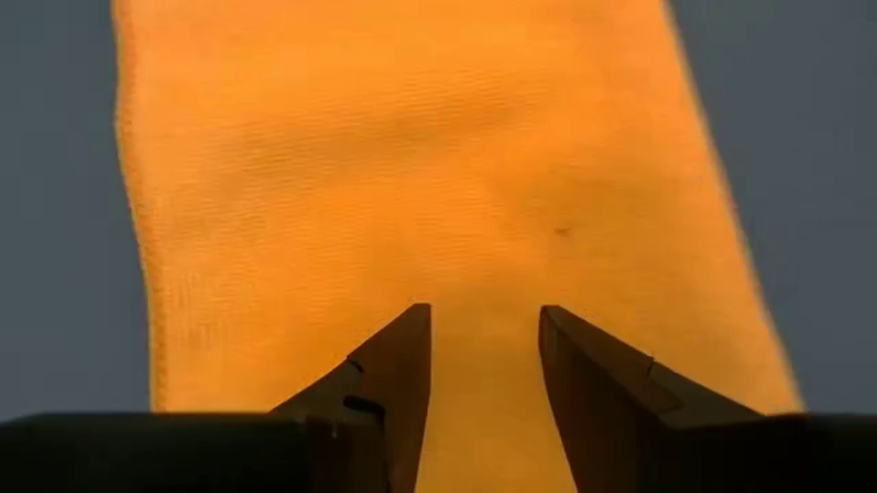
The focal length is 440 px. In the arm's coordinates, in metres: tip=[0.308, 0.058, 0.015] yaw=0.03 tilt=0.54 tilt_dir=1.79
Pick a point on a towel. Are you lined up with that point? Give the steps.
Towel: pixel (413, 180)
Going straight down, the gripper lands at: (482, 323)
Offset right in the image ≈ -0.020 m
Offset up in the image ≈ 0.042 m
Image right, in the arm's axes = (cos(yaw), sin(yaw)) = (cos(0.03), sin(0.03)) = (1.000, 0.030)
Image up, in the arm's axes = (-sin(yaw), cos(yaw)) = (-0.030, 1.000)
Move = offset right × image right + offset up × image up = -0.020 × (1.000, 0.030) + 0.042 × (-0.030, 1.000) = (-0.021, 0.041) m
Goal = tip + move = (0.308, 0.058) + (-0.021, 0.041) = (0.287, 0.099) m
Distance to move = √((-0.021)² + 0.041²) = 0.046 m
Lined up (within 0.02 m)? 0.046 ≥ 0.02, so no
